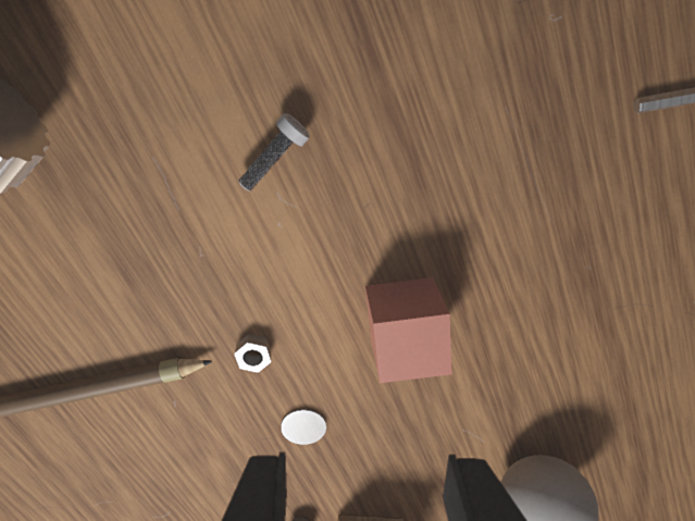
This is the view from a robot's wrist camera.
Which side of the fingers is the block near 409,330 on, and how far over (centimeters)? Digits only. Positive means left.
-2.2
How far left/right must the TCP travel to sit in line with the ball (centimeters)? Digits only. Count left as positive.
-8.6
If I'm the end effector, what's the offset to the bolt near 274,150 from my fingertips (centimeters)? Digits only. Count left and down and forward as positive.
+2.5, -4.5, +9.2
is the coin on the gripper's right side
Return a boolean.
false
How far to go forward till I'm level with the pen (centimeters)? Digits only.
9.1
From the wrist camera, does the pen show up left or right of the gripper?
left
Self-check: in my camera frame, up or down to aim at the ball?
down
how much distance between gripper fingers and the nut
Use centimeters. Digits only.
11.4
